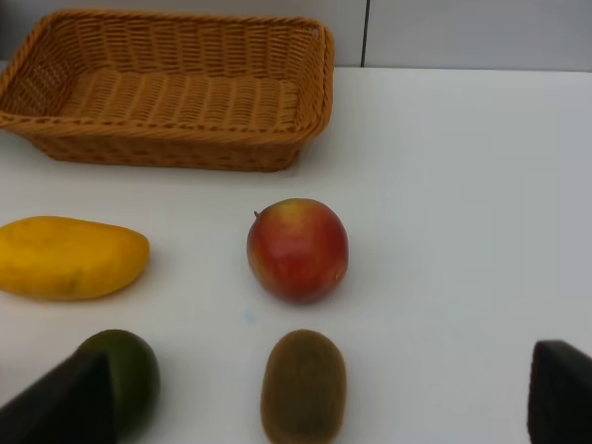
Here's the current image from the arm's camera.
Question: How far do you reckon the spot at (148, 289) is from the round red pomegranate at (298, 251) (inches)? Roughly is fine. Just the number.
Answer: 5

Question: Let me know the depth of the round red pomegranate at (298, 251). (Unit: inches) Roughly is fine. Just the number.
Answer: 16

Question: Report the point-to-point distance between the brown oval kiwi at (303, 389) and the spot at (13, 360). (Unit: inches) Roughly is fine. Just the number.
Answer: 8

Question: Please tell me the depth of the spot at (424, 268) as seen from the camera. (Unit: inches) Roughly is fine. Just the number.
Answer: 19

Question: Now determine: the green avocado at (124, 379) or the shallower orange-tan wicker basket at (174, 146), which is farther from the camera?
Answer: shallower orange-tan wicker basket

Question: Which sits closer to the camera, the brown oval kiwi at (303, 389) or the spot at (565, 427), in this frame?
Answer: spot at (565, 427)

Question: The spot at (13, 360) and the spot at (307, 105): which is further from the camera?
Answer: spot at (307, 105)

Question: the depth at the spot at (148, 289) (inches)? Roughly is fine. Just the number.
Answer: 18

